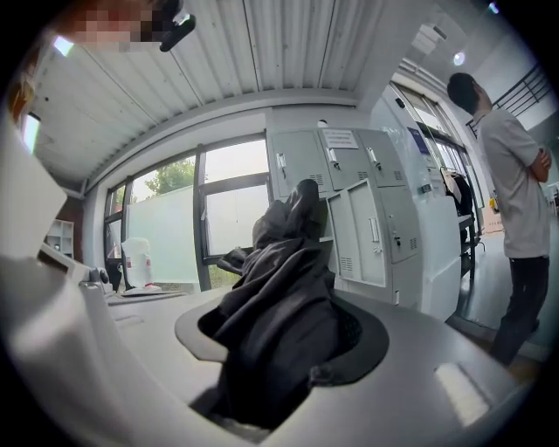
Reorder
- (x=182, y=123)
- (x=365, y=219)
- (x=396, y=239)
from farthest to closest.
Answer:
(x=182, y=123) → (x=396, y=239) → (x=365, y=219)

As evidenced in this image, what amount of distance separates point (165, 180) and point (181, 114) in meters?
0.94

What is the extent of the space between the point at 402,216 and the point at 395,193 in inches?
5.83

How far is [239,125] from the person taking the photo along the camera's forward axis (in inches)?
52.66

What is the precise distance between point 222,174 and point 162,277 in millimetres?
1591

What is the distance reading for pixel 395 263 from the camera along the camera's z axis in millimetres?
593

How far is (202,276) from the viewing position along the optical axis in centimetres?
128.4

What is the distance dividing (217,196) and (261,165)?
639 mm

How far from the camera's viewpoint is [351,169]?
66.4cm

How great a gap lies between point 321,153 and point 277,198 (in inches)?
14.68

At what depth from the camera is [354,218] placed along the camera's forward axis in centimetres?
51.4

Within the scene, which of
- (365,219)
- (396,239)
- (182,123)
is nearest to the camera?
(365,219)

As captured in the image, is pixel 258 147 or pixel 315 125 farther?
pixel 258 147

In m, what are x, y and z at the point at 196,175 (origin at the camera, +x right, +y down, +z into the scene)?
(-1.034, -0.580, 1.413)

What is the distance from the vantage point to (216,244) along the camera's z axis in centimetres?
138.0

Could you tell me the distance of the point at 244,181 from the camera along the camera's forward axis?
1.40 m

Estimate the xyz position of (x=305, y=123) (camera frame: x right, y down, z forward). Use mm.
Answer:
(256, -1041, 1190)

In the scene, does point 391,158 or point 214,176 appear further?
point 214,176

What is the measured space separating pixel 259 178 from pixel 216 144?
878 millimetres

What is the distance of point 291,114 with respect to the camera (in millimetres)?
1212

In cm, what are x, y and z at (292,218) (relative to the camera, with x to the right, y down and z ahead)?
(1.0, -0.3, 11.7)

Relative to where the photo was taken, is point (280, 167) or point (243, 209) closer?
point (280, 167)

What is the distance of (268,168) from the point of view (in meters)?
1.45
